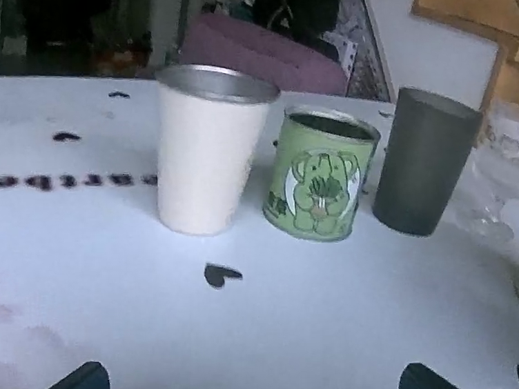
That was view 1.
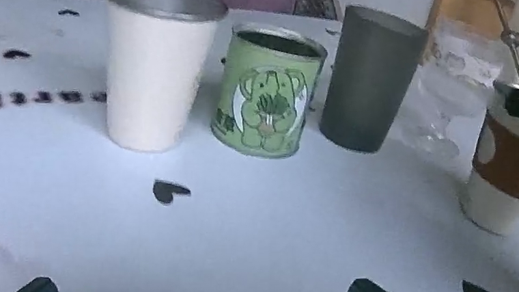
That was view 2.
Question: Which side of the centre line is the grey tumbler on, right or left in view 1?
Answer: Right

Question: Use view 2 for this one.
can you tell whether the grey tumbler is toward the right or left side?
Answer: Right

